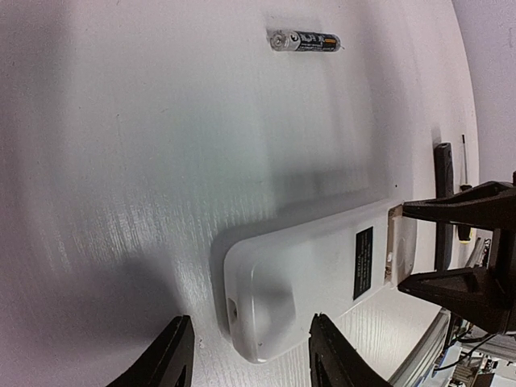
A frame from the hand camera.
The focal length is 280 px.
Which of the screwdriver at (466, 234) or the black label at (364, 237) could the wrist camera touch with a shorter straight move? The black label.
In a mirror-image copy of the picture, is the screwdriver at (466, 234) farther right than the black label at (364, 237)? No.
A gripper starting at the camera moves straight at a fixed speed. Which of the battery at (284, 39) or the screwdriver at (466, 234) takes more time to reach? The screwdriver.
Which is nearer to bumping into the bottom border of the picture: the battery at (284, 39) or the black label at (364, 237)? The black label.
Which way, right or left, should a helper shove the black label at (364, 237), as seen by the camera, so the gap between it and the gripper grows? Right.
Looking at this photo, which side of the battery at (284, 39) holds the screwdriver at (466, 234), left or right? Right.
